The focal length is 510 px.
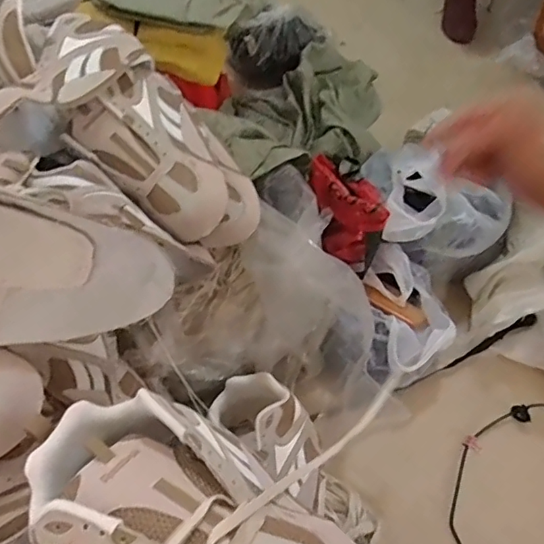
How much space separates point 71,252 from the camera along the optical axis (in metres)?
0.514

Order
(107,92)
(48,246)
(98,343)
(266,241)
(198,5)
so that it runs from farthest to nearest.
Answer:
(198,5) → (266,241) → (107,92) → (98,343) → (48,246)

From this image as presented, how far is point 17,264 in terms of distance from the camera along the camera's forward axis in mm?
514

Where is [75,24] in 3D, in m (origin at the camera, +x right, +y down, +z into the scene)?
(-0.237, -0.299, 0.646)

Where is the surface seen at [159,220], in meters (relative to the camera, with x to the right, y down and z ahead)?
(-0.138, -0.063, 0.637)

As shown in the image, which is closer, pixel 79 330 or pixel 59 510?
pixel 59 510

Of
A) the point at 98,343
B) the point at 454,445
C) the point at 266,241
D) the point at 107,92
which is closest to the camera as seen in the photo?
the point at 98,343

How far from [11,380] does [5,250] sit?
127mm

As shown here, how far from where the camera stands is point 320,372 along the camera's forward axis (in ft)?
2.629

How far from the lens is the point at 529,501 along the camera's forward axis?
0.760 metres

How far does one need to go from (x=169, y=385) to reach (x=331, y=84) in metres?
0.770

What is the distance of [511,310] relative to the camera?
0.806 meters

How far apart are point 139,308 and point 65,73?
29.2 cm

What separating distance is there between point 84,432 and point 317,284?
1.184 ft

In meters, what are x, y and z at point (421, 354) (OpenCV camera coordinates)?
(0.224, 0.124, 0.744)

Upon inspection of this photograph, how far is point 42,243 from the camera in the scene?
509 mm

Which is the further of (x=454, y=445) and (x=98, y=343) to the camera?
(x=454, y=445)

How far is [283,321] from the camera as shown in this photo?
2.336 feet

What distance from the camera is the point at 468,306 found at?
89.0cm

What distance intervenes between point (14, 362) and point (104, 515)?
0.800 feet

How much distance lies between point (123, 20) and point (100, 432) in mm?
762

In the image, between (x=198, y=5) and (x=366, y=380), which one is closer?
(x=366, y=380)

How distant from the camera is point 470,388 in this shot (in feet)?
2.748
